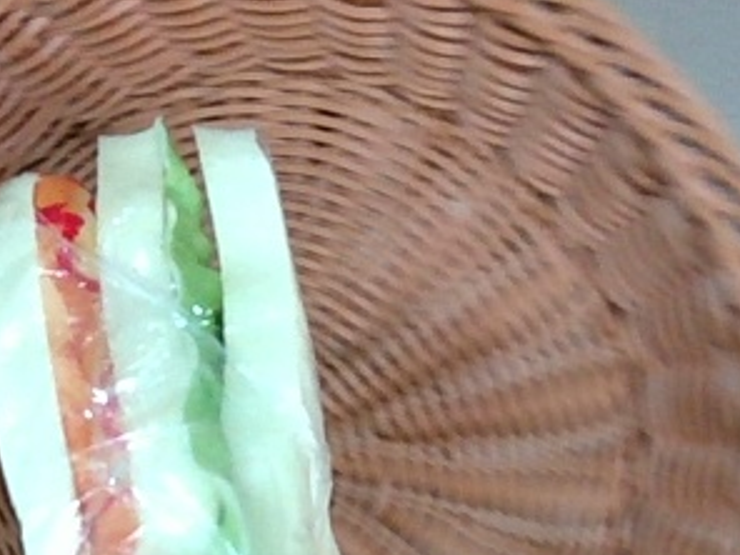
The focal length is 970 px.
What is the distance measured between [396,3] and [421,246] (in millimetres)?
67

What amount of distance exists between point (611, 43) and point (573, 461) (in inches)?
4.48

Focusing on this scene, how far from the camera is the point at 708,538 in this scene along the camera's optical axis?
0.25 metres

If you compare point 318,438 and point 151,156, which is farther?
point 151,156

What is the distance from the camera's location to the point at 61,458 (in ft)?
0.42

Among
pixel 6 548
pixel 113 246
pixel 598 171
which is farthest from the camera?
pixel 6 548

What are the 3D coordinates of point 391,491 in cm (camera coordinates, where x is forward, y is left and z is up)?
(28.1, -0.6, -6.3)

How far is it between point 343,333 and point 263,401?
0.14 meters

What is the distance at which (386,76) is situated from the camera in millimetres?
271

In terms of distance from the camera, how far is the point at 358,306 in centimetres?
27.9

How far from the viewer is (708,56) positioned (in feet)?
0.91

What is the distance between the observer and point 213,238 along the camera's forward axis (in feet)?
0.52

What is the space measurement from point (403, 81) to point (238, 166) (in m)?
0.11

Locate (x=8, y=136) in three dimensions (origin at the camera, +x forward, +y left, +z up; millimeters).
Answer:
(279, 106, 41)

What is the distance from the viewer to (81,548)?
123 millimetres

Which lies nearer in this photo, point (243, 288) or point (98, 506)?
point (98, 506)

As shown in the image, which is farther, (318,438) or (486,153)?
(486,153)

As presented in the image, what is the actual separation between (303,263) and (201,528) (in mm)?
159

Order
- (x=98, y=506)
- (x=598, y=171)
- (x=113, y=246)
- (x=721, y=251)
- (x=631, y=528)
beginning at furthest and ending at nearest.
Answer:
(x=631, y=528) → (x=598, y=171) → (x=721, y=251) → (x=113, y=246) → (x=98, y=506)

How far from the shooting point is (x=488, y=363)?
10.84 inches

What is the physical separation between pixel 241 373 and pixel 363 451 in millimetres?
146

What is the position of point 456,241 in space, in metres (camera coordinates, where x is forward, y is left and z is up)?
(0.275, -0.023, 0.009)

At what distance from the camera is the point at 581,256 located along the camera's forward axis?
0.27 m
